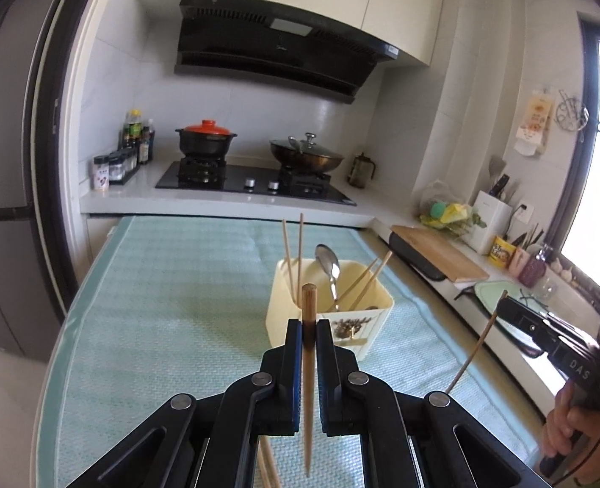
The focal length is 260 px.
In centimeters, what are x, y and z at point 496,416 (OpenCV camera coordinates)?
(36.6, 31.3, 30.2)

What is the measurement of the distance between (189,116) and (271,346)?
3.688ft

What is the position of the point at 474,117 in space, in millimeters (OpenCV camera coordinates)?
(772, -582, 879)

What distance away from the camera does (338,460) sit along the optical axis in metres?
0.237

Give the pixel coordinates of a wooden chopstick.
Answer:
(307, 386)

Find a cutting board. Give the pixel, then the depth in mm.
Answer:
[440, 253], 717 mm

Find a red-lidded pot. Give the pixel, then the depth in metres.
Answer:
(207, 140), 0.856 metres

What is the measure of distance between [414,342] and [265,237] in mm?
471

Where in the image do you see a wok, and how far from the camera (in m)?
[305,156], 0.945 m

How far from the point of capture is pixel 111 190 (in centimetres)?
67.1

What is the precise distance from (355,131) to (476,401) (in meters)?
1.370

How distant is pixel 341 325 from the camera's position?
12.90 inches

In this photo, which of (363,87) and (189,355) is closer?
(189,355)

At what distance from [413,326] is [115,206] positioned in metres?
0.864

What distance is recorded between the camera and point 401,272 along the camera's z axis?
0.730m

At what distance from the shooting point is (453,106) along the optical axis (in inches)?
35.27

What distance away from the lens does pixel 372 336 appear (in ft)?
1.212

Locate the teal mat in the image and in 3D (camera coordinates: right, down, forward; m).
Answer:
[172, 301], at (-0.231, 0.102, 0.428)

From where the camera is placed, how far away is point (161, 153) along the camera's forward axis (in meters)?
1.091

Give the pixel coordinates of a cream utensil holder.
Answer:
(291, 314)

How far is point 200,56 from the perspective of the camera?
0.851 meters

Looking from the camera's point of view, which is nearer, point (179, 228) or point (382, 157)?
point (179, 228)

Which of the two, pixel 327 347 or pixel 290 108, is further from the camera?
pixel 290 108
